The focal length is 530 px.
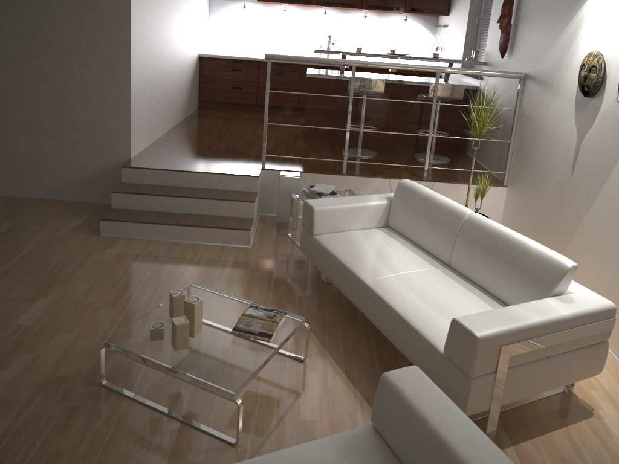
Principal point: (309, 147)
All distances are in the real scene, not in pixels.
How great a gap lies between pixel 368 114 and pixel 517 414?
3886 millimetres

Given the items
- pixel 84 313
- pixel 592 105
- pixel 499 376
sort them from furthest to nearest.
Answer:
pixel 592 105
pixel 84 313
pixel 499 376

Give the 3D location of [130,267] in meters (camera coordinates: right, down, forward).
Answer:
(-1.28, 0.86, 3.77)

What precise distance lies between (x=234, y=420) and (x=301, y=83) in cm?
571

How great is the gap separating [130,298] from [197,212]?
1.19 meters

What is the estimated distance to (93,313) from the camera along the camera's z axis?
318 cm

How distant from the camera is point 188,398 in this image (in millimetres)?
2533

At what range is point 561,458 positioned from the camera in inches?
92.0

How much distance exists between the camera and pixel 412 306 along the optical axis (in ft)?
9.06

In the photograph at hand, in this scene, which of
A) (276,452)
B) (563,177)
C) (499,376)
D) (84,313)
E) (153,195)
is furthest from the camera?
(153,195)

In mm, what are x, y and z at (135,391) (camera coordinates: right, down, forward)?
(-840, 1178, 2550)

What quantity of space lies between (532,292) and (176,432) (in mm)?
1833

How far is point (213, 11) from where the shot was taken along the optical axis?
8.07 m

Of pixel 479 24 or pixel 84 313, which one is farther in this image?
pixel 479 24

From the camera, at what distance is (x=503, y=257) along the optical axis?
2898 mm

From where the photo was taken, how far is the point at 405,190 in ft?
12.3

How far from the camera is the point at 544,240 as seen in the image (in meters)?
4.12

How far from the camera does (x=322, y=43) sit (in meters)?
7.96

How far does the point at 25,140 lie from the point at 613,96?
188 inches

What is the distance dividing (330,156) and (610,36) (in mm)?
2845

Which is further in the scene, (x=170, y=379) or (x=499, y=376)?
(x=170, y=379)

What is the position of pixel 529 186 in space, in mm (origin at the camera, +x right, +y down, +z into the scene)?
(1854, 329, 4454)

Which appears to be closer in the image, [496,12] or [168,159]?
[168,159]
